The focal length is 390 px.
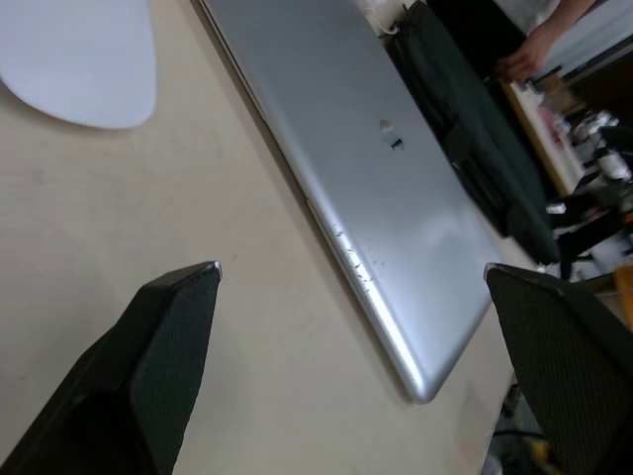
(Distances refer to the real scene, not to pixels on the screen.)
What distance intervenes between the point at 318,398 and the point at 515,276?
0.101m

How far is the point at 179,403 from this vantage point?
0.076m

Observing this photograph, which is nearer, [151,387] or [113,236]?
[151,387]

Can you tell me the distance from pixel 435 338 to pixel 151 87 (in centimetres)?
20.0

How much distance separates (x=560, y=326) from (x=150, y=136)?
151 mm

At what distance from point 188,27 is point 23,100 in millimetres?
109

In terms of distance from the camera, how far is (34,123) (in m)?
0.124

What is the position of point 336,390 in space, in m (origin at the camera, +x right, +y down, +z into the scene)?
(0.007, 0.067, 0.168)

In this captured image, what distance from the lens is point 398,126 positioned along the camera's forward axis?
33.7cm

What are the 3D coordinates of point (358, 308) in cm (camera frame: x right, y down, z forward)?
(2.0, 3.8, 20.4)

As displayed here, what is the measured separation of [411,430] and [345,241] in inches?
3.95

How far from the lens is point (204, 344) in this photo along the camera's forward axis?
92mm

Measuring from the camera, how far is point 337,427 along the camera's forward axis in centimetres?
16.0

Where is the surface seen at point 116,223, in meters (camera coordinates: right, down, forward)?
(-0.068, -0.004, 0.129)

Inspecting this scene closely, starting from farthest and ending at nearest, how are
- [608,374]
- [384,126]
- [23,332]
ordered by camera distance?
1. [384,126]
2. [23,332]
3. [608,374]

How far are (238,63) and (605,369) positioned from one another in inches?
8.46

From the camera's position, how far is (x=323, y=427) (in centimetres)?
15.4

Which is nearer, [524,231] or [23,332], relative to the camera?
[23,332]

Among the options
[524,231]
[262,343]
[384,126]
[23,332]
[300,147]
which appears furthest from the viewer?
[524,231]

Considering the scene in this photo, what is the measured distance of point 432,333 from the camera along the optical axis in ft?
0.766

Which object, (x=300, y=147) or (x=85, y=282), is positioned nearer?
(x=85, y=282)

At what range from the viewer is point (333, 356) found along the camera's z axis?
176mm

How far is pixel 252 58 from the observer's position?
227 mm
